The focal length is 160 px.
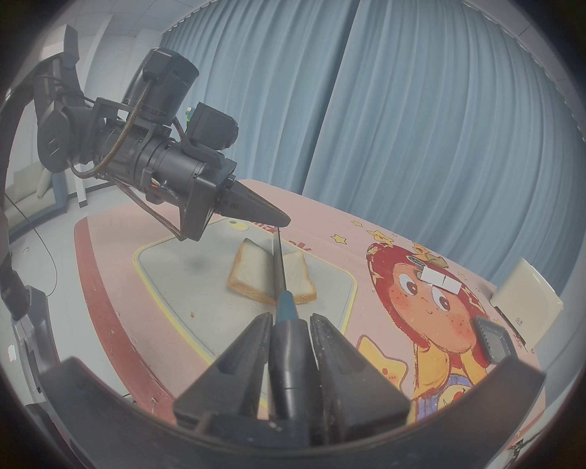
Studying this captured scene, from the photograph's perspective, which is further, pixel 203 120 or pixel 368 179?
pixel 368 179

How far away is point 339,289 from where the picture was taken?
0.200 metres

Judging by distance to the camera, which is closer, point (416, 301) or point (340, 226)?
point (416, 301)

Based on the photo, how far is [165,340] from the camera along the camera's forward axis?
0.305ft

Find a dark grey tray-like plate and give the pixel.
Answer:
(495, 339)

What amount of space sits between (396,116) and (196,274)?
44.73 inches

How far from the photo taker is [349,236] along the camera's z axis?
36.3 centimetres

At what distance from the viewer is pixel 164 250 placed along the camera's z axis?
0.574ft

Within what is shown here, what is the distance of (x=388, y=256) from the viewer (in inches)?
12.82

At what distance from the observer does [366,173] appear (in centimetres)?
91.3

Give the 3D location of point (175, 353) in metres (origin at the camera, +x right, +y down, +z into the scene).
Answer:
(-0.093, 0.094, 0.088)

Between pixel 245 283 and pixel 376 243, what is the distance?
340 millimetres

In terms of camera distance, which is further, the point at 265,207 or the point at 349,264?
the point at 349,264

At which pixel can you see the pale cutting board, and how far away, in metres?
(182,274), 0.155 metres

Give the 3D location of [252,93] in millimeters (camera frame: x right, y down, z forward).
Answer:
(-317, -1103, 965)

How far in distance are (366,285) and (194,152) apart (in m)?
0.266

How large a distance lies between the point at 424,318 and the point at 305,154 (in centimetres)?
102.3

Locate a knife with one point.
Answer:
[278,262]

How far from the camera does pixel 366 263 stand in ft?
0.901

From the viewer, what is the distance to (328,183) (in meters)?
0.997
